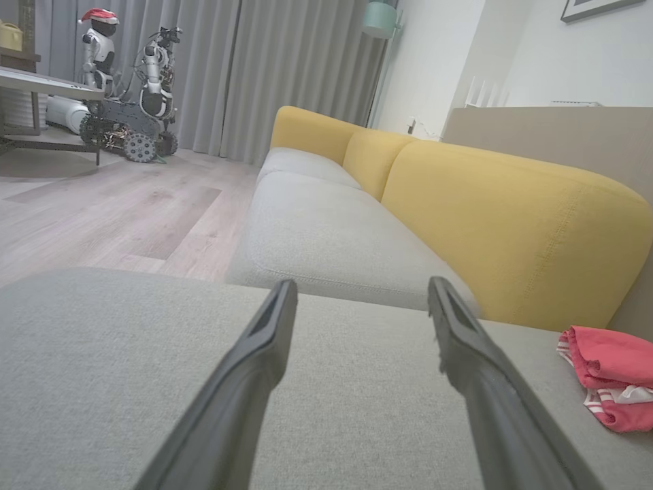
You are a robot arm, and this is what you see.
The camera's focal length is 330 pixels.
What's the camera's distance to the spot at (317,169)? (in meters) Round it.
1.95m.
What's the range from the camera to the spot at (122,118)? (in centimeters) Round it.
258cm.
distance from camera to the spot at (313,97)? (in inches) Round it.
136in.
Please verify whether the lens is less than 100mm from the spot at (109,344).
No.
